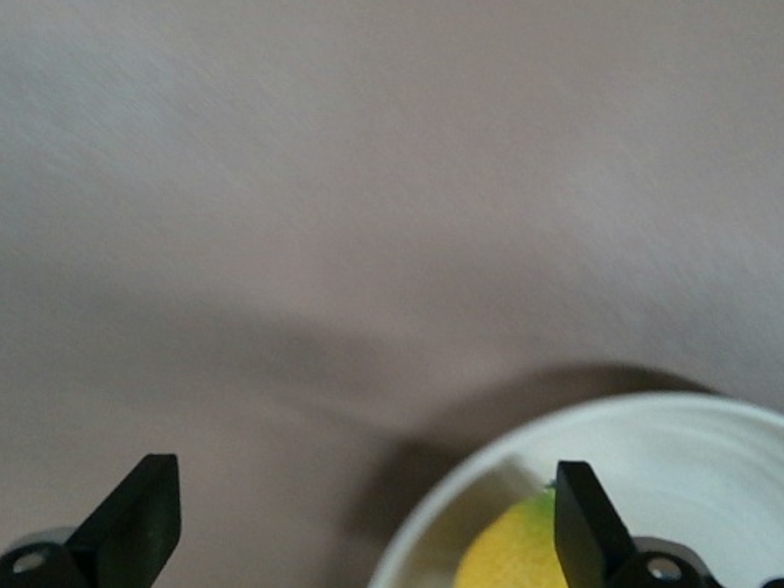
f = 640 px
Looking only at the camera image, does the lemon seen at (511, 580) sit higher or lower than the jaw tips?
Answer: lower
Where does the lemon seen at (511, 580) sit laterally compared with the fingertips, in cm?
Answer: right by 3.8cm
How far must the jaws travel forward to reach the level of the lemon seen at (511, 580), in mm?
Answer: approximately 7mm
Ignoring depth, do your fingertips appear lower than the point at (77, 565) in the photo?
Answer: no
